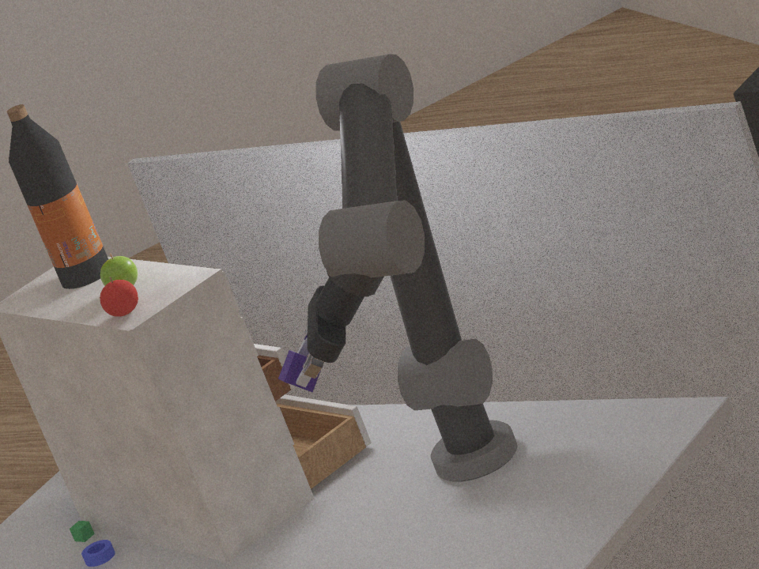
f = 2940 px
measured depth of the surface at x=504, y=454 ... 4.69 meters
the bottle at pixel x=54, y=201 depth value ... 4.76 meters
the cube at pixel x=81, y=531 observed depth ... 4.97 meters
